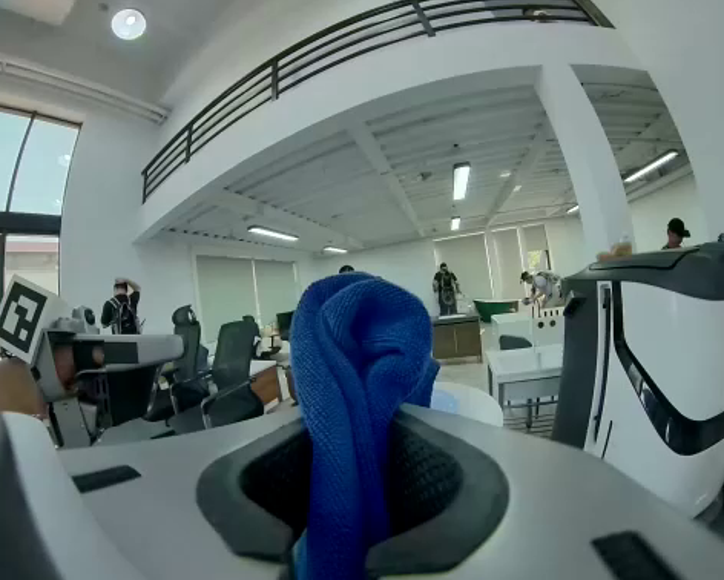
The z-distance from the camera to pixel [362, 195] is 3.569 m.
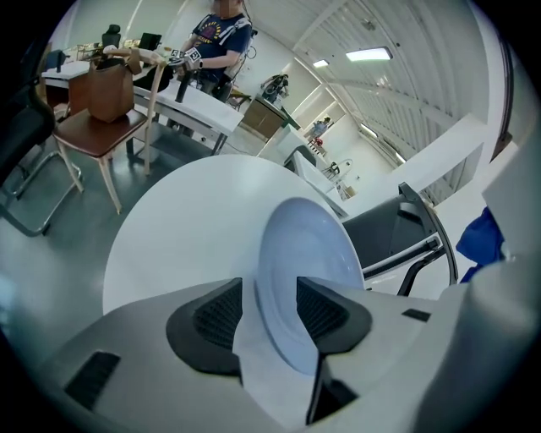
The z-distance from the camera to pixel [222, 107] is 0.683 m.
